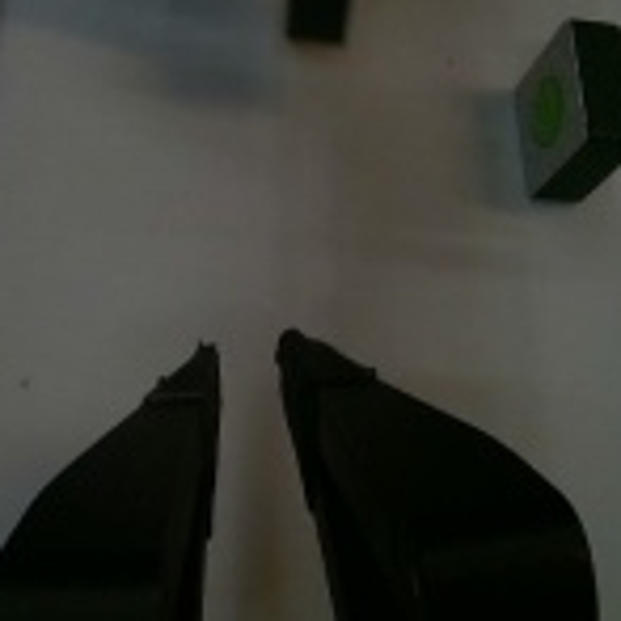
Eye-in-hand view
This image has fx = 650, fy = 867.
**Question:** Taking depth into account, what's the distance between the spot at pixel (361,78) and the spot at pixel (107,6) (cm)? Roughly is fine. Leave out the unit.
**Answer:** 9

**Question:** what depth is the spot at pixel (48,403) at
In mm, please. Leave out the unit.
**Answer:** 189

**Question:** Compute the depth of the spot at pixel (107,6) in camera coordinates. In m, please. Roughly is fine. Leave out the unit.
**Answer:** 0.22

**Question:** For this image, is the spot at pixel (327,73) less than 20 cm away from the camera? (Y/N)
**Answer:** N.

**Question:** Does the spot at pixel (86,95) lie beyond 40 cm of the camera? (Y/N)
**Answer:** N.

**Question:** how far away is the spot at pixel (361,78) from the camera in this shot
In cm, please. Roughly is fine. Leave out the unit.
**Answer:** 24

